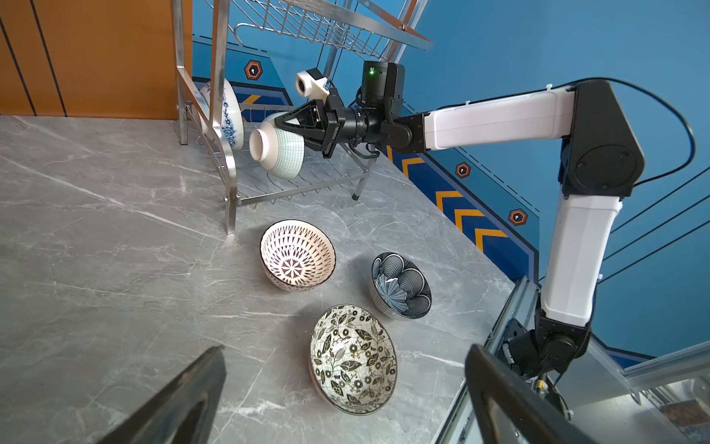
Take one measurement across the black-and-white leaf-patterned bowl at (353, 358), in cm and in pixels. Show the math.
Physical size ≈ 11.0 cm
Edge pixels: (309, 360), (396, 360)
Size in pixels = 396 − 309 = 87 px
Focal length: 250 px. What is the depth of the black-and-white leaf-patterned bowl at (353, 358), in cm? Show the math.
Distance from the camera = focal length × physical size ÷ size in pixels = 250 × 11.0 ÷ 87 = 31.6 cm
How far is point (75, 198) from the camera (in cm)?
33.6
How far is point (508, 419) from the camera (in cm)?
8.0
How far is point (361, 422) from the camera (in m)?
0.301
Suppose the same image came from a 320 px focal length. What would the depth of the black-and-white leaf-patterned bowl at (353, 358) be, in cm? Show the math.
Distance from the camera = focal length × physical size ÷ size in pixels = 320 × 11.0 ÷ 87 = 40.5 cm
